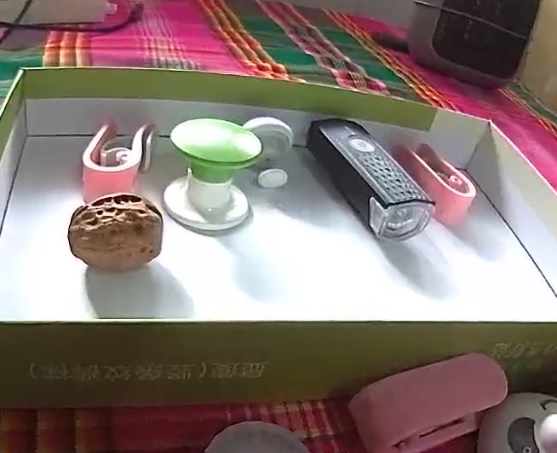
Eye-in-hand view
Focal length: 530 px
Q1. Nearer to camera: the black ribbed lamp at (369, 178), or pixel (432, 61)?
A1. the black ribbed lamp at (369, 178)

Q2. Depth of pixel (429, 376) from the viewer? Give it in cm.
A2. 13.7 cm

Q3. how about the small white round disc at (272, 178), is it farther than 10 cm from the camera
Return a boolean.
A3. true

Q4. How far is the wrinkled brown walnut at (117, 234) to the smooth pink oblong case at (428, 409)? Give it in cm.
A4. 10.1 cm

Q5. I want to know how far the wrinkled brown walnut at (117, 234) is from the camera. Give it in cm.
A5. 15.1 cm

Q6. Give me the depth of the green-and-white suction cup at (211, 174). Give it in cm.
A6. 18.6 cm

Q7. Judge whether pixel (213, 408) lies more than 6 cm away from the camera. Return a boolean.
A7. true

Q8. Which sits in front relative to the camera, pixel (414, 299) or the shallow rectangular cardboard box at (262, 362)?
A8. the shallow rectangular cardboard box at (262, 362)

